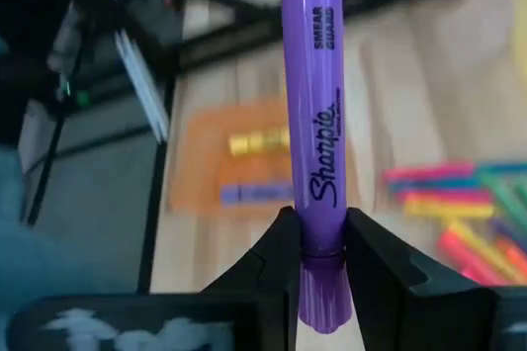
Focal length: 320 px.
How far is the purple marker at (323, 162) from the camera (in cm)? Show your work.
Physical size: about 1.5 cm
Edges: (292, 164), (344, 162)
Size in pixels = sqrt((344 - 292)^2 + (164 - 162)^2) = 52 px
Depth = focal length * physical size / size in pixels = 320 * 1.5 / 52 = 9.2 cm
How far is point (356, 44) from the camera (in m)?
0.436
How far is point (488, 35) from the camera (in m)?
0.372
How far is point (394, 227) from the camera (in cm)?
32.5
